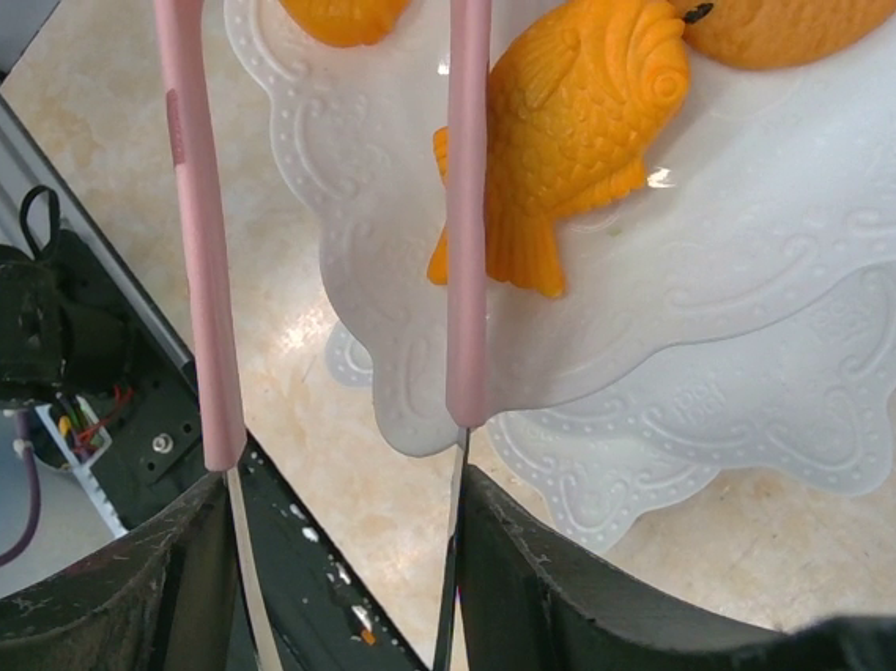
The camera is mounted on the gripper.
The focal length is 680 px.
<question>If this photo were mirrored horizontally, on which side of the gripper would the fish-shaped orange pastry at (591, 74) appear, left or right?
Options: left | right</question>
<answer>left</answer>
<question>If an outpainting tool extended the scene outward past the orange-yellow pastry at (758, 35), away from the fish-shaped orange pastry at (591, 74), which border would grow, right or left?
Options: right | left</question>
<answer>right</answer>
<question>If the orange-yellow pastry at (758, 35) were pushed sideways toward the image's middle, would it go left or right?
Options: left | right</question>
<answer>left</answer>
